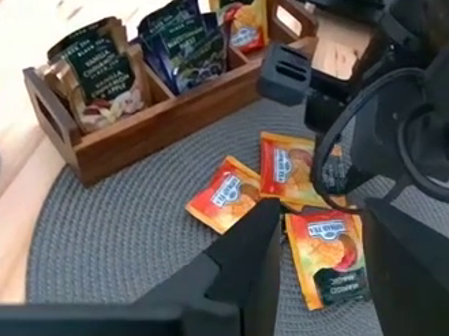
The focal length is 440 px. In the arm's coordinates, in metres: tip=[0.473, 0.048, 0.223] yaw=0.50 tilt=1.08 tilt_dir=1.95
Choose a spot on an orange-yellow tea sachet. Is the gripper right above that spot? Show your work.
Orange-yellow tea sachet: at (324, 232)
Spot straight below the gripper: below the image
Offset right in the image ≈ 0.068 m
Offset up in the image ≈ 0.121 m
Image right, in the arm's axes = (cos(yaw), sin(yaw)) = (cos(0.50), sin(0.50)) = (0.878, 0.479)
Image up, in the arm's axes = (-sin(yaw), cos(yaw)) = (-0.479, 0.878)
Move = offset right × image right + offset up × image up = 0.068 × (0.878, 0.479) + 0.121 × (-0.479, 0.878) = (0.002, 0.139) m
Goal = tip + move = (0.473, 0.048) + (0.002, 0.139) = (0.475, 0.187) m
Distance to move = √(0.002² + 0.139²) = 0.139 m
Lined up (within 0.02 m)? 0.139 ≥ 0.02, so no
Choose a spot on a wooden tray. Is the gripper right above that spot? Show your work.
Wooden tray: at (98, 152)
Spot straight below the gripper: below the image
Offset right in the image ≈ -0.107 m
Offset up in the image ≈ 0.144 m
Image right, in the arm's axes = (cos(yaw), sin(yaw)) = (cos(0.50), sin(0.50)) = (0.878, 0.479)
Image up, in the arm's axes = (-sin(yaw), cos(yaw)) = (-0.479, 0.878)
Move = offset right × image right + offset up × image up = -0.107 × (0.878, 0.479) + 0.144 × (-0.479, 0.878) = (-0.163, 0.075) m
Goal = tip + move = (0.473, 0.048) + (-0.163, 0.075) = (0.310, 0.123) m
Distance to move = √((-0.163)² + 0.075²) = 0.179 m
Lined up (within 0.02 m)? 0.179 ≥ 0.02, so no
